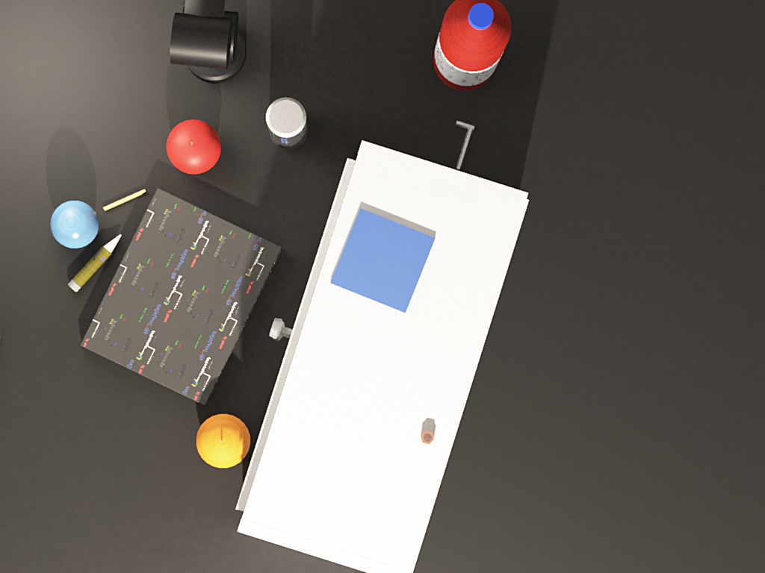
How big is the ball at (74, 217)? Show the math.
Physical size ≈ 6.4 cm
Endpoints: (74, 201), (74, 248)
Size in pixels = 248 − 201 = 47 px
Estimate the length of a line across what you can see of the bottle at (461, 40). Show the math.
Physical size ≈ 8.4 cm
Endpoints: (439, 34), (503, 52)
Size in pixels = √((503 − 439)² + (52 − 34)²) = 66 px
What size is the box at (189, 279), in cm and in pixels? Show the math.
Physical size ≈ 24.0 cm
Endpoints: (142, 375), (219, 218)
Size in pixels = √((219 − 142)² + (375 − 218)²) = 175 px
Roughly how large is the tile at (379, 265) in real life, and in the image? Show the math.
Physical size ≈ 10.3 cm
Endpoints: (367, 298), (397, 223)
Size in pixels = √((397 − 367)² + (298 − 223)²) = 81 px
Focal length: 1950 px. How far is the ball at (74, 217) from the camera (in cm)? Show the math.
Distance = focal length × physical size / size in pixels = 1950 × 6.4 / 47 = 265.5 cm
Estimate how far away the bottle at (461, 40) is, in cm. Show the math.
Distance = focal length × physical size / size in pixels = 1950 × 8.4 / 66 = 248.2 cm
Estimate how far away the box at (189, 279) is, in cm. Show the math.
Distance = focal length × physical size / size in pixels = 1950 × 24.0 / 175 = 267.4 cm
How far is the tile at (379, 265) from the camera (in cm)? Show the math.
Distance = focal length × physical size / size in pixels = 1950 × 10.3 / 81 = 248.0 cm
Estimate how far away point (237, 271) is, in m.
2.673
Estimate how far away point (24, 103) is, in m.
2.702
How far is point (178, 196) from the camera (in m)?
2.700
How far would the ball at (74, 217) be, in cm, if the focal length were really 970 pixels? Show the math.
Distance = focal length × physical size / size in pixels = 970 × 6.4 / 47 = 132.1 cm
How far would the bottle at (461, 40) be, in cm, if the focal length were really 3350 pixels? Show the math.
Distance = focal length × physical size / size in pixels = 3350 × 8.4 / 66 = 426.4 cm
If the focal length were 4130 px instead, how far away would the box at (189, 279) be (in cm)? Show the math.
Distance = focal length × physical size / size in pixels = 4130 × 24.0 / 175 = 566.4 cm
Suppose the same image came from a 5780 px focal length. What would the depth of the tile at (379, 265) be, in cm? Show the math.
Distance = focal length × physical size / size in pixels = 5780 × 10.3 / 81 = 735.0 cm
